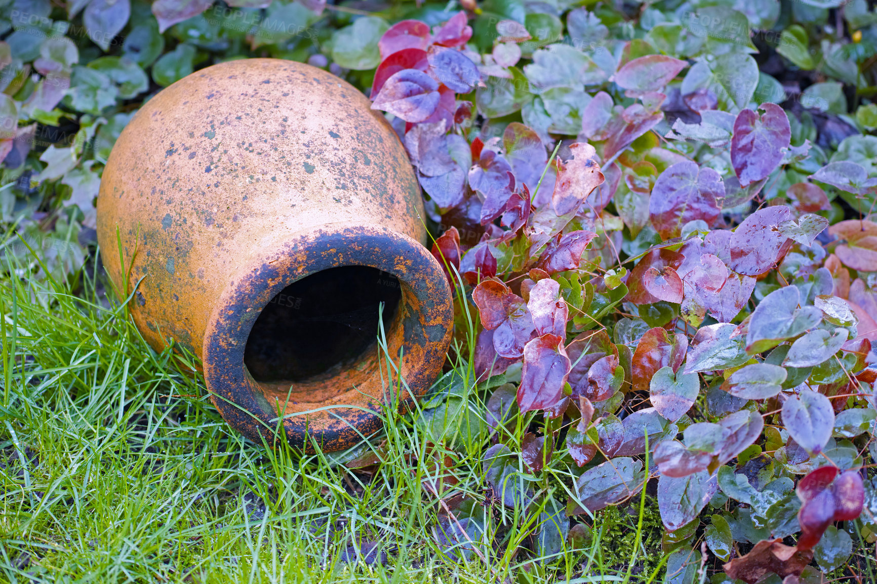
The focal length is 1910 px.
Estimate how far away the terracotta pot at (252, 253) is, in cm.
129.3
